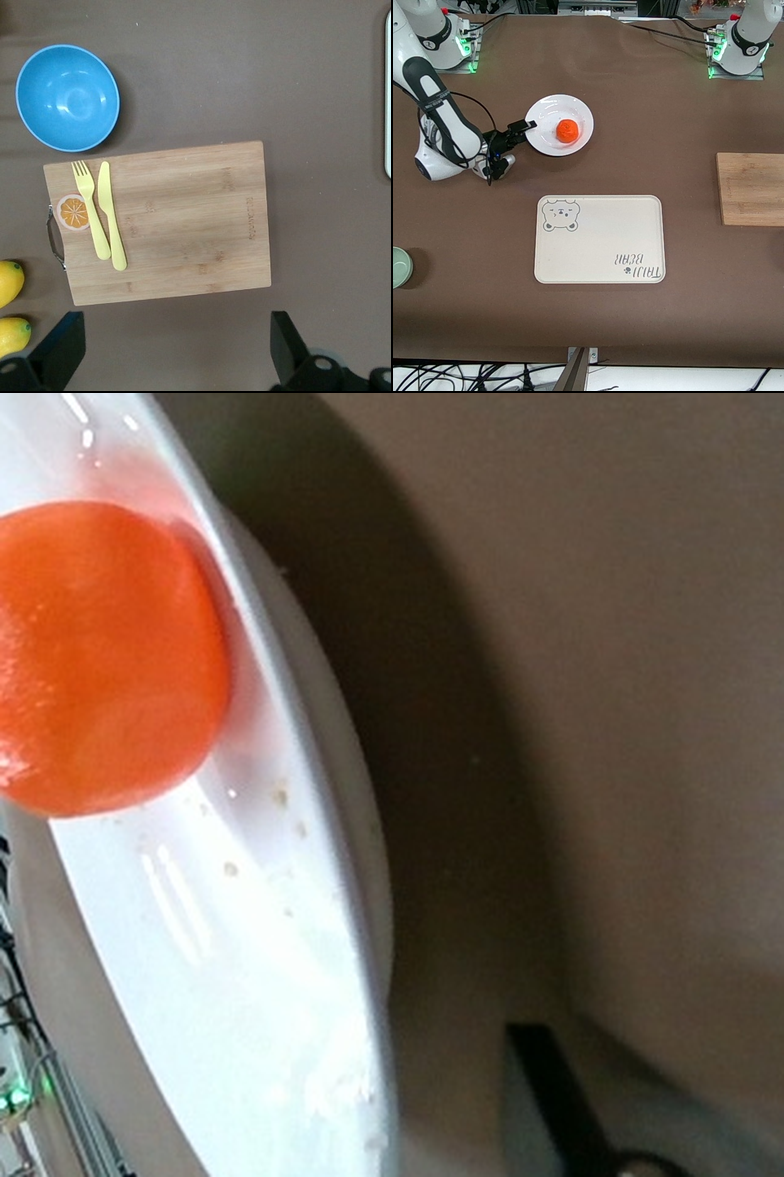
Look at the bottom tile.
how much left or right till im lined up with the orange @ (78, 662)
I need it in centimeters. Left 3.6 cm.
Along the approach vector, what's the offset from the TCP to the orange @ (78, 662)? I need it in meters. ~0.033 m.
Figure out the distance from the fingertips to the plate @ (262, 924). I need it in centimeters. ~6.8 cm.
